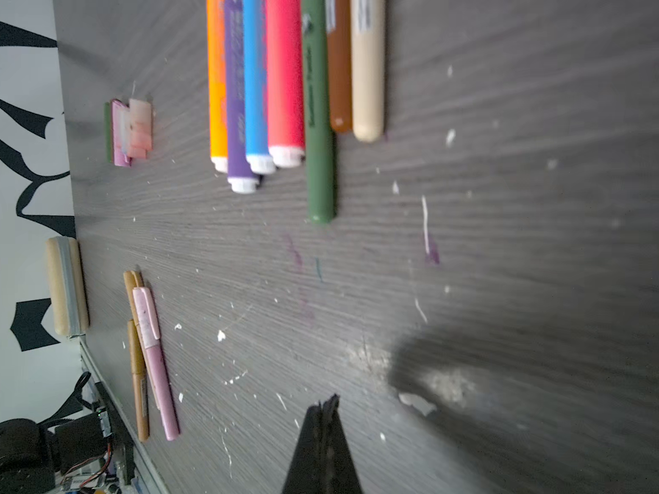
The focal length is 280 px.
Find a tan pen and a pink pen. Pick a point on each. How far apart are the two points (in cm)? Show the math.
Tan pen: pixel (143, 394), depth ≈ 31.9 cm
Pink pen: pixel (143, 299), depth ≈ 27.7 cm
Gap in the image plane ≈ 10.9 cm
Depth gap = 31.9 - 27.7 = 4.2 cm
Distance = √(gap in the image plane² + depth gap²) = √(10.9² + 4.2²) = 11.7 cm
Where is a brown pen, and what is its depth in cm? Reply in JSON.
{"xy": [341, 34], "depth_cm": 9.6}
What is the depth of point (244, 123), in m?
0.134
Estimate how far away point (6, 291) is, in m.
0.560
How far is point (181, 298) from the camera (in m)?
0.232
